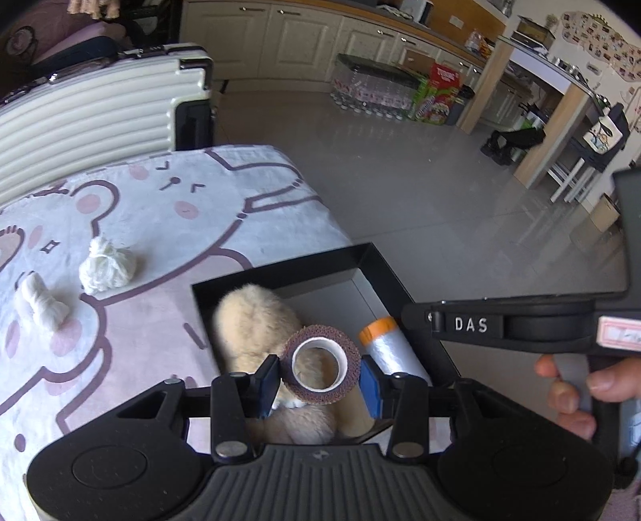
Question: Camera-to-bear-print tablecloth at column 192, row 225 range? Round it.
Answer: 37 cm.

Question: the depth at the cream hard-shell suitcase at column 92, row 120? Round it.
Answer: 32 cm.

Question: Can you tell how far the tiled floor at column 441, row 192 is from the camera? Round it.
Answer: 99 cm.

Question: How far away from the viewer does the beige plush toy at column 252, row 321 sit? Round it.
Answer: 22 cm.

